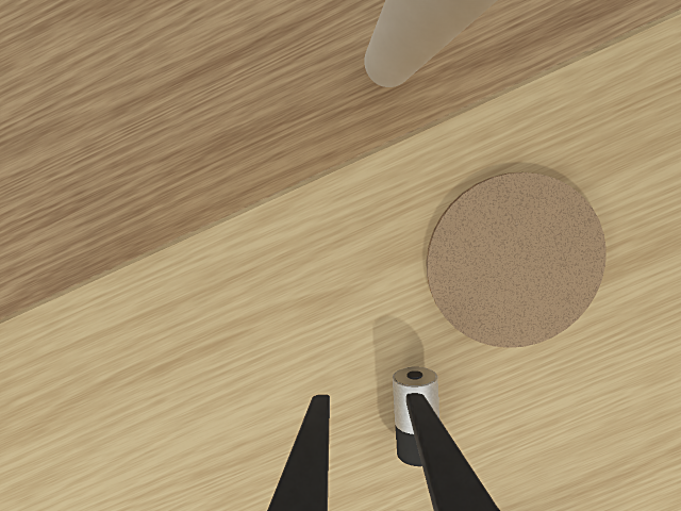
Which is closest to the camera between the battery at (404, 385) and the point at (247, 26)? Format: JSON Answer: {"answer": "battery at (404, 385)"}
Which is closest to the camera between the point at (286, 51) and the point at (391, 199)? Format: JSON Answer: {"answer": "point at (391, 199)"}
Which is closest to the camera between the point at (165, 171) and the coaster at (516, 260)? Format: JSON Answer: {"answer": "coaster at (516, 260)"}
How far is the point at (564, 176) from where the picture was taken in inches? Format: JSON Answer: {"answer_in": 11.1}
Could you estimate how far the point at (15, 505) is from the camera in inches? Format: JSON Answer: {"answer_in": 12.5}
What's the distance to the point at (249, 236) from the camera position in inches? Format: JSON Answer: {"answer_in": 11.3}
